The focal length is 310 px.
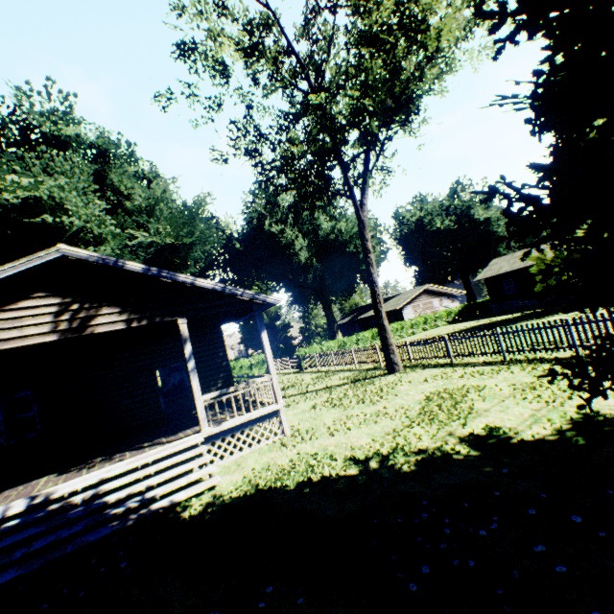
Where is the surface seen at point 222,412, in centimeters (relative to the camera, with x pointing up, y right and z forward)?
(-408, -330, 1192)

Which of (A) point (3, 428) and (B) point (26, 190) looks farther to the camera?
(B) point (26, 190)

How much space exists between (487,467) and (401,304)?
120ft

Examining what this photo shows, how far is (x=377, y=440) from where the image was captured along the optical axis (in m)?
7.88

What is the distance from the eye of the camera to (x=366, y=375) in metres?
17.5

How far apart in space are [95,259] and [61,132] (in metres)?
27.0

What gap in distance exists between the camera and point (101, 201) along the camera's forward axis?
3017cm

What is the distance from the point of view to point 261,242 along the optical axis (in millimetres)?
40281

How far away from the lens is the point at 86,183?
25422mm

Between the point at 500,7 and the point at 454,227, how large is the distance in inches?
1891

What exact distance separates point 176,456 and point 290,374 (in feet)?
63.5

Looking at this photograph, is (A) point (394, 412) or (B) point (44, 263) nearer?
(B) point (44, 263)

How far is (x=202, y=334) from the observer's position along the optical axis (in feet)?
47.1

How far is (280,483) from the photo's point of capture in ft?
22.8

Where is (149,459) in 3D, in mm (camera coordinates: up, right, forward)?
(-3928, -4076, 7930)

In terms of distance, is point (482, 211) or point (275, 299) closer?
point (275, 299)

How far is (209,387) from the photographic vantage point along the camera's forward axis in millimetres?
14039

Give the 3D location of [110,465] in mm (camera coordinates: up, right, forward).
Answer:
(-4061, -5018, 7852)

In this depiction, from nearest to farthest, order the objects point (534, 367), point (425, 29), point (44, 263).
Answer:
point (44, 263) < point (534, 367) < point (425, 29)

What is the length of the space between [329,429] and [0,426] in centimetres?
1113

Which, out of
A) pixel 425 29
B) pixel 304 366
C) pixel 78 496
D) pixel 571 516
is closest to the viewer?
pixel 571 516

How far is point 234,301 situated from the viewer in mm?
10227

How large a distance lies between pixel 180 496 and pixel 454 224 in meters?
55.1
